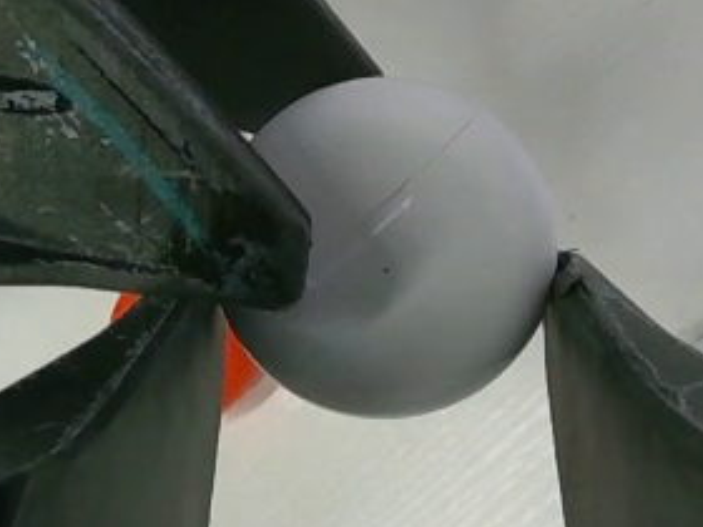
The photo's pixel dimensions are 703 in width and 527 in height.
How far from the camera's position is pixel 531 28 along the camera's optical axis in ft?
0.89

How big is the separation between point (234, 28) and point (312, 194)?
0.149 ft

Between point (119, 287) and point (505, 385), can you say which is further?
point (505, 385)

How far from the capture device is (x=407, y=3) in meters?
0.28

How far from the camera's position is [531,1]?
27.0cm

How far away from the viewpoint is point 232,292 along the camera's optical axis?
11.6 cm

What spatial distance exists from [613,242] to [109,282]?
175 mm

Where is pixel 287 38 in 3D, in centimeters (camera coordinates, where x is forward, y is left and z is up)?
(16.1, 1.1, 3.7)

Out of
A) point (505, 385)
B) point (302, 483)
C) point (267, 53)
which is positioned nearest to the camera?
point (267, 53)

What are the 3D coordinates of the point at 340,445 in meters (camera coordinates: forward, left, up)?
(0.292, 0.003, -0.052)

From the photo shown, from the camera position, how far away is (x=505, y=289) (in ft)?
0.44

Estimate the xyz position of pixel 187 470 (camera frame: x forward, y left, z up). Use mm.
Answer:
(110, 18, -22)

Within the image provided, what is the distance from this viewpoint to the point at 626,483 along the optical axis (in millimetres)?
93

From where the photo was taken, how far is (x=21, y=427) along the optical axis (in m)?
0.09

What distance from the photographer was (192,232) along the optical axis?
0.11 m

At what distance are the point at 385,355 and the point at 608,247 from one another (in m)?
0.14

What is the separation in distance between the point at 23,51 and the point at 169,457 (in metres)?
0.05

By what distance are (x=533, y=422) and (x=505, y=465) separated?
14 millimetres

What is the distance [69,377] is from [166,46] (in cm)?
8.1

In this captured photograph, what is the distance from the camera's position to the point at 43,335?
13.03 inches

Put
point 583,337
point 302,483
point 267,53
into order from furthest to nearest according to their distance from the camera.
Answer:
1. point 302,483
2. point 267,53
3. point 583,337

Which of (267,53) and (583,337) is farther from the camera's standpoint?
(267,53)

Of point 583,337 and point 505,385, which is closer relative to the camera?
point 583,337
